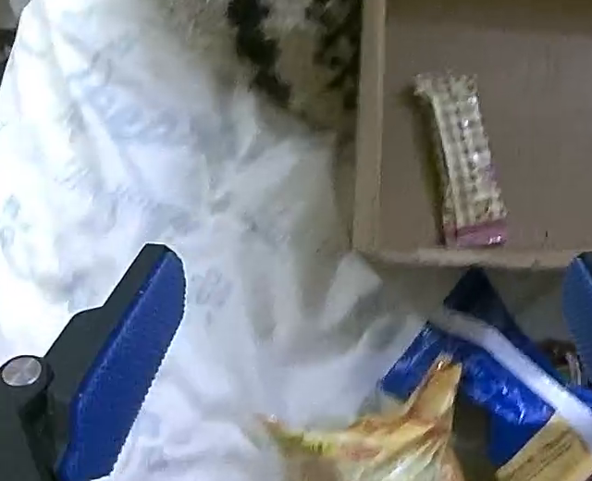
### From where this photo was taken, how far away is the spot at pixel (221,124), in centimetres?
31

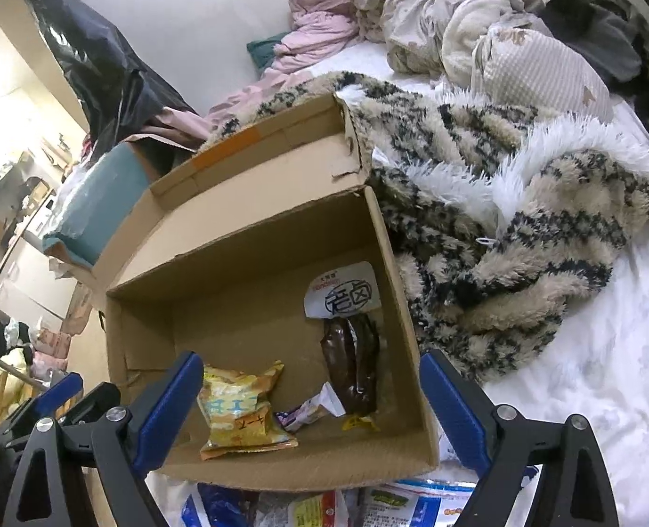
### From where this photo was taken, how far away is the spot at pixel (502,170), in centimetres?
22

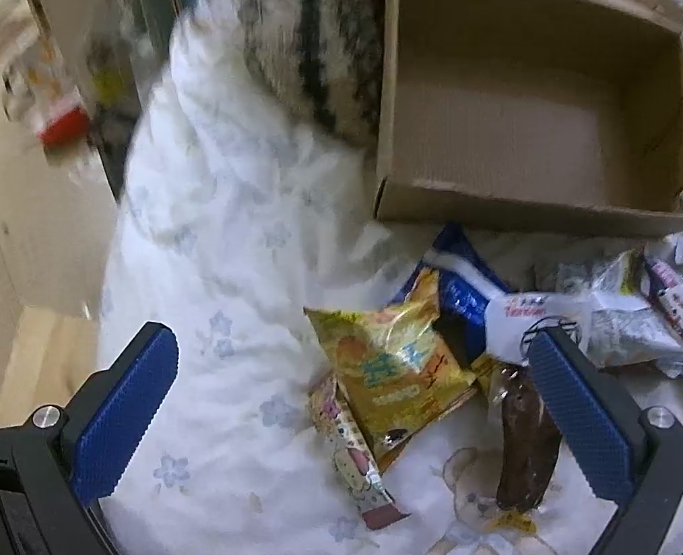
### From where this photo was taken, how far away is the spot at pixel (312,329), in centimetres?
27

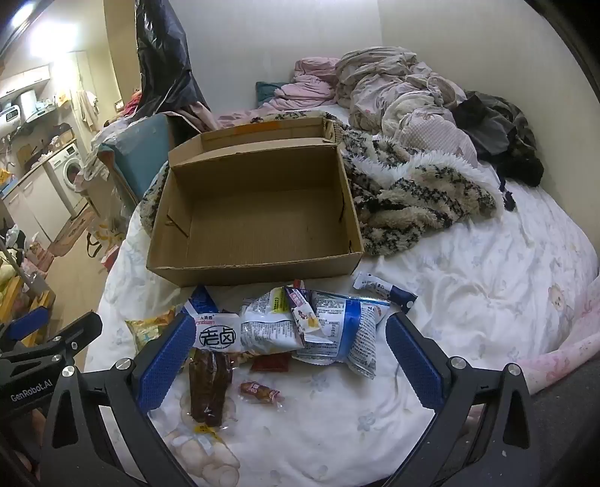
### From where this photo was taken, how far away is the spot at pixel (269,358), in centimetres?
25

